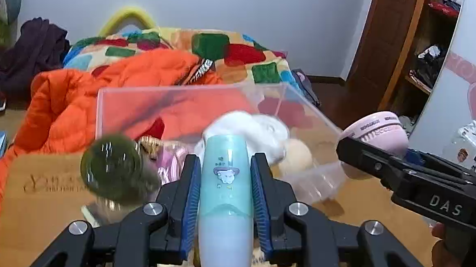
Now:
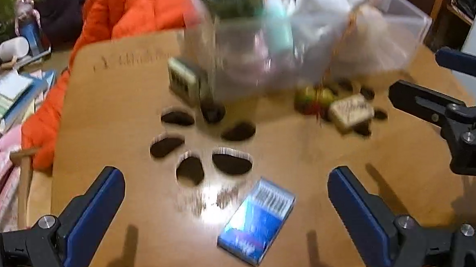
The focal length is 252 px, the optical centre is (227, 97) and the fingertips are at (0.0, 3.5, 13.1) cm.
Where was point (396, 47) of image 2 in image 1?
[323, 179]
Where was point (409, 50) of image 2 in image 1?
[337, 181]
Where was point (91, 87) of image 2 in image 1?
[22, 205]
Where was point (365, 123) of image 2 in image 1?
out of view
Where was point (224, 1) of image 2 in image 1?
[106, 186]
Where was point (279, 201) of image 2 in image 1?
out of view
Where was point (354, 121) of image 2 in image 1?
out of view
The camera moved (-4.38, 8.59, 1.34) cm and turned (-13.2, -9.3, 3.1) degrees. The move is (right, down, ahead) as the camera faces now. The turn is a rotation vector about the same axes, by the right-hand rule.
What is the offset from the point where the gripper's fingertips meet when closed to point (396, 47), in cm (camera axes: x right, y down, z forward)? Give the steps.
Same point in image 1: (323, 179)
Lens distortion: too large to triangulate
Estimated depth ~ 22.1 cm
Right of the camera ~ 18.0 cm
Down from the camera ~ -5.4 cm
From the fingertips = (right, down, depth) - fingertips = (18.0, -5.4, 22.1) - (0.0, 3.5, 13.1) = (18.0, -8.9, 9.0) cm
Would the fingertips close on that exact spot? no
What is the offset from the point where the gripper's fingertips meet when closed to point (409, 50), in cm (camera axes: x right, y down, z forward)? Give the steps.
Same point in image 1: (337, 181)
Lens distortion: too large to triangulate
Estimated depth ~ 23.5 cm
Right of the camera ~ 21.5 cm
Down from the camera ~ -5.6 cm
From the fingertips = (right, down, depth) - fingertips = (21.5, -5.6, 23.5) - (0.0, 3.5, 13.1) = (21.5, -9.1, 10.4) cm
Would the fingertips close on that exact spot? no
